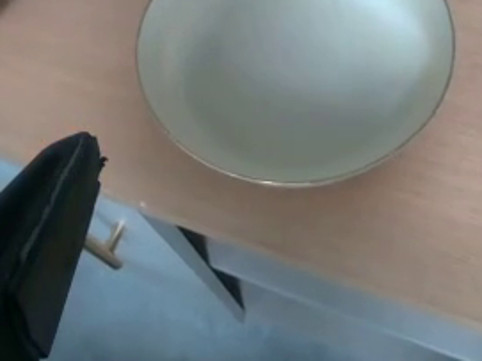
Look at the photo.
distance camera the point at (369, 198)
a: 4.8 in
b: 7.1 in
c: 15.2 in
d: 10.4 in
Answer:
d
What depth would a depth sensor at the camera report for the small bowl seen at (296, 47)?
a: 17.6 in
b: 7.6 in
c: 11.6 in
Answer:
c
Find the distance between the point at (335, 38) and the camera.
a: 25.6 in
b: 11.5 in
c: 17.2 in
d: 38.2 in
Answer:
b
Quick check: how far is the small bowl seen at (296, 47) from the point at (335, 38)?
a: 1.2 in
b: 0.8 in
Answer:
b
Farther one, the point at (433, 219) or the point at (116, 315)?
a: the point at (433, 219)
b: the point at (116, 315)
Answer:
b
